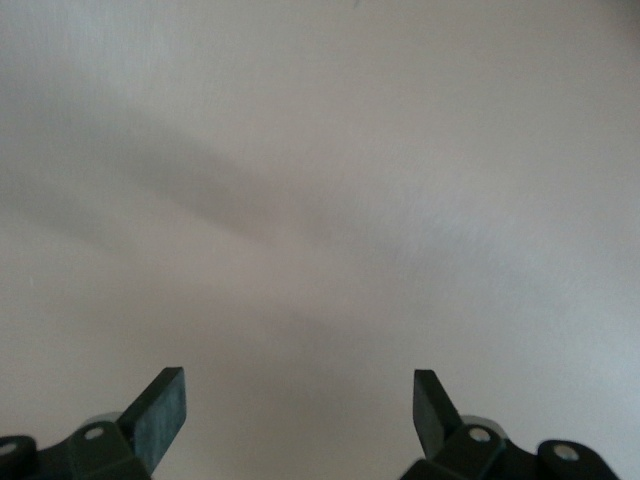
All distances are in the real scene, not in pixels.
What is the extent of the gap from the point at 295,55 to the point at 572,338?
1.015 ft

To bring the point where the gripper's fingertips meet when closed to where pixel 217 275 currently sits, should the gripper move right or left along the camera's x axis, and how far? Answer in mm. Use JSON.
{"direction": "left", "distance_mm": 60}

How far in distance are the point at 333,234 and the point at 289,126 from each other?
0.247ft

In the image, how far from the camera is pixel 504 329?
0.308m

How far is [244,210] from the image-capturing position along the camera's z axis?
24.8 cm

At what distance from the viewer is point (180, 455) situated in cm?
29.6

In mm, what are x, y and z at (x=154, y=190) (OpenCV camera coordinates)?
(-103, -33, 236)

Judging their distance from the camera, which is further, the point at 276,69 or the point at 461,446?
the point at 276,69

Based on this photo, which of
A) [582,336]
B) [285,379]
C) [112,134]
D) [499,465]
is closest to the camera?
[499,465]

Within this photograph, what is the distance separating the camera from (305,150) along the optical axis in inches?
9.57

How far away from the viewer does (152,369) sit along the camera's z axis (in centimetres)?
27.1

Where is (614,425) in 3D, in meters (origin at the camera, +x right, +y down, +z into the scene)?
(0.273, 0.170, 0.361)

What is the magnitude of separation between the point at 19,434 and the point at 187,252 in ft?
0.588

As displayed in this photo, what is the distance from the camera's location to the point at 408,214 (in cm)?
26.6

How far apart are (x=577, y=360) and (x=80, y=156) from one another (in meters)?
0.404

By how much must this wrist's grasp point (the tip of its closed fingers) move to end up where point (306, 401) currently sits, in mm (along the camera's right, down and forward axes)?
(-3, 59, 135)

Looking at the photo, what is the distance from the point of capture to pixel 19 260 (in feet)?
0.775

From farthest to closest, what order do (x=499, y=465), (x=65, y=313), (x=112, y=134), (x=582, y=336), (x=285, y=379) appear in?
(x=582, y=336)
(x=285, y=379)
(x=65, y=313)
(x=112, y=134)
(x=499, y=465)

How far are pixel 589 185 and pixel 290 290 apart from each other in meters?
0.231

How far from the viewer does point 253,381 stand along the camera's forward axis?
0.287 meters

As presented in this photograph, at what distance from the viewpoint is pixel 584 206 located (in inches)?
11.27

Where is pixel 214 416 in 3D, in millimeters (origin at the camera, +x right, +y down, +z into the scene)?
(-82, 130, 291)

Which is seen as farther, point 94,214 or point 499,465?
point 94,214

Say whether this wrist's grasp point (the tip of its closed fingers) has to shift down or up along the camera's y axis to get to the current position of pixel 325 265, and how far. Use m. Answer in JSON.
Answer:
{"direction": "up", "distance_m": 0.048}

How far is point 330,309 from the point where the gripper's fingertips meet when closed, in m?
0.117

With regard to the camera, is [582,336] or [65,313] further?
[582,336]

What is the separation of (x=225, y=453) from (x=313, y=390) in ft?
0.284
